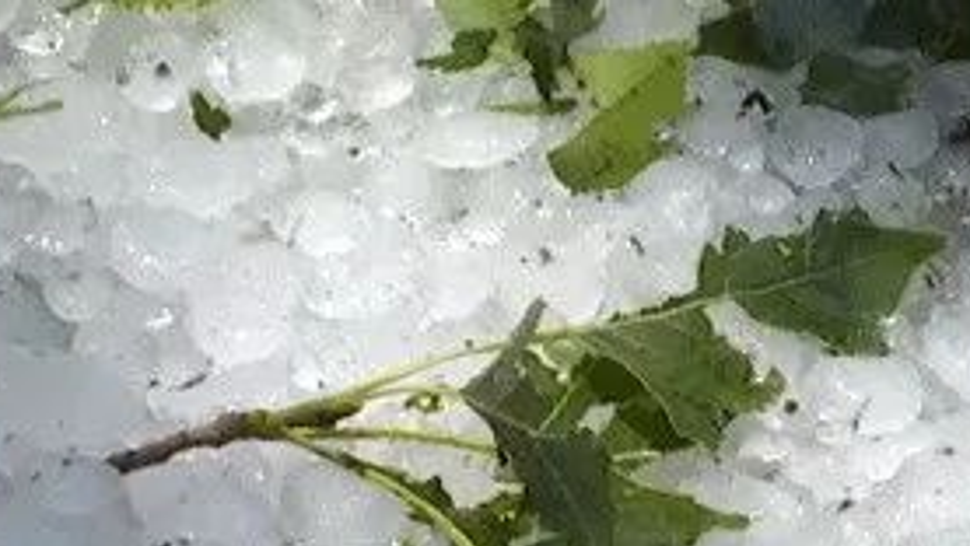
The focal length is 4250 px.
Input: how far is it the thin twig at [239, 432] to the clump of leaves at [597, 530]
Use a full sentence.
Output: As the crow flies, the thin twig at [239, 432] to the clump of leaves at [597, 530] is 6.9 centimeters.
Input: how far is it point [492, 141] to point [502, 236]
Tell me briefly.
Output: As the crow flies, point [492, 141] to point [502, 236] is 1.7 centimeters.
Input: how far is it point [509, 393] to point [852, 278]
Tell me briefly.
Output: As the crow flies, point [509, 393] to point [852, 278] is 6.6 centimeters.
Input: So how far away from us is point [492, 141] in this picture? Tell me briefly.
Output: Point [492, 141] has a depth from the camera of 74.8 centimeters.
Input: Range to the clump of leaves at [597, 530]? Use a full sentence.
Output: The clump of leaves at [597, 530] lies at roughly 70.4 centimeters from the camera.
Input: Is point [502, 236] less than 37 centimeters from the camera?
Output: no
